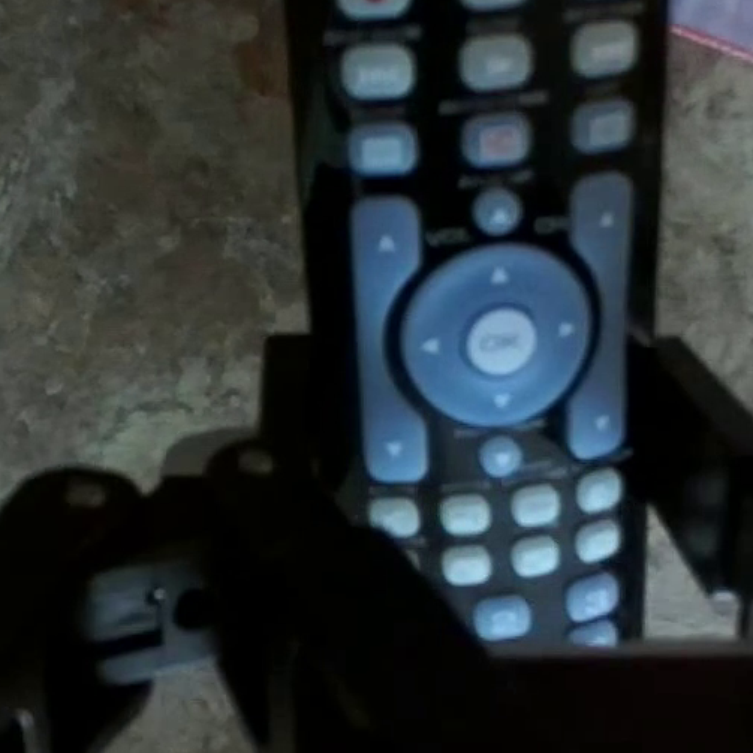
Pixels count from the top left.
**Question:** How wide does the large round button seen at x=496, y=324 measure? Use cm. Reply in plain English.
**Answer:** roughly 2.6 centimeters

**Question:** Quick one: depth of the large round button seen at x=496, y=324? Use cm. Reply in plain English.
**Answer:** Roughly 14.6 centimeters from the viewpoint.

